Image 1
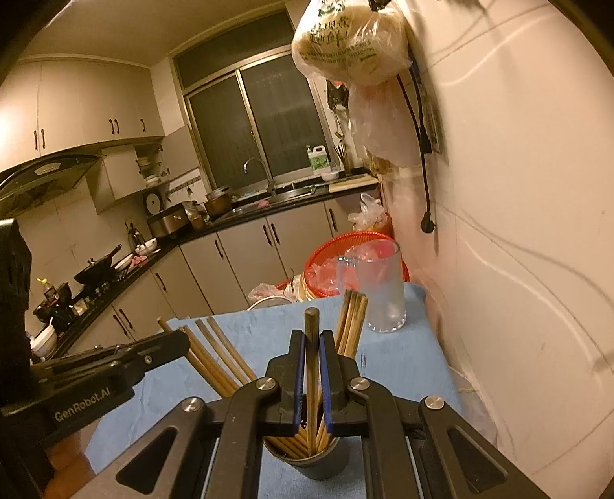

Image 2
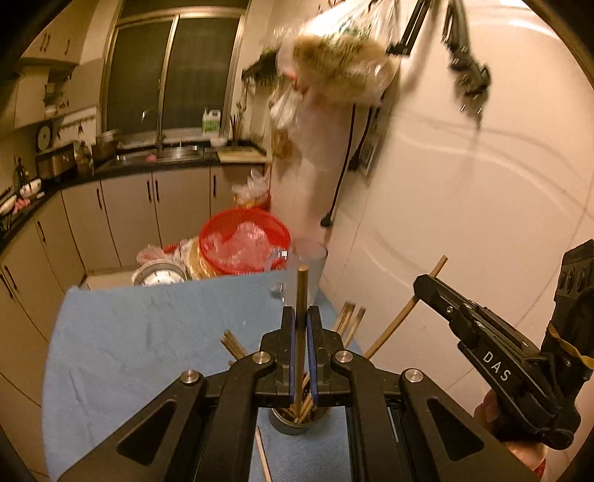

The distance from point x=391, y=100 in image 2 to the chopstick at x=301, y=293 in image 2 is 0.52 m.
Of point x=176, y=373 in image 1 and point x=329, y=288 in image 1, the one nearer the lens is point x=176, y=373 in image 1.
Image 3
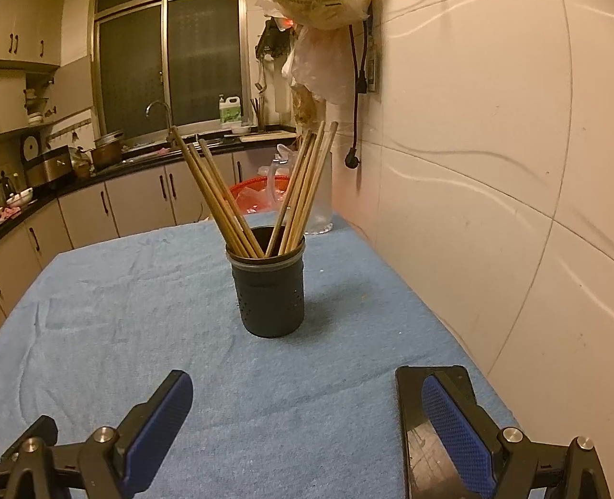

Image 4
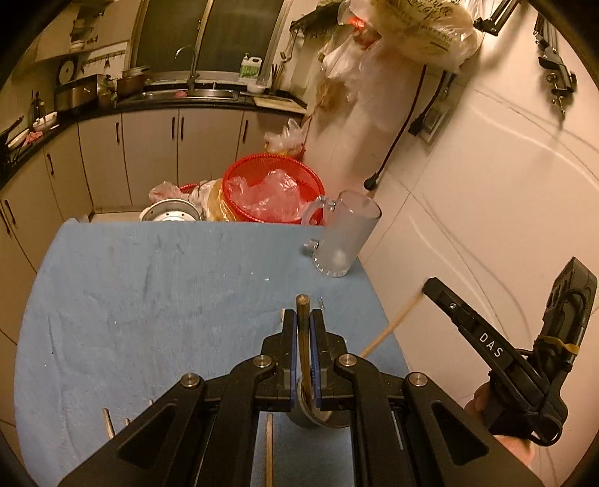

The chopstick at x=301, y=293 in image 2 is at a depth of 0.11 m.
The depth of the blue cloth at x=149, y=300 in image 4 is 0.30 m.
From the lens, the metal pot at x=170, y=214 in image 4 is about 0.72 m away.
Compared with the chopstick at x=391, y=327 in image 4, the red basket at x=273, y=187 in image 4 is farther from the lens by 0.45 m.
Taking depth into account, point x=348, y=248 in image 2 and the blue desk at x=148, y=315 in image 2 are 0.55 m apart.
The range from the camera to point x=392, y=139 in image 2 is 0.43 m.
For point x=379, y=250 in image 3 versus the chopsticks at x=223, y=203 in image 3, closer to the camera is the chopsticks at x=223, y=203 in image 3.
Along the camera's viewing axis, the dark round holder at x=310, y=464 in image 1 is 0.16 m out.
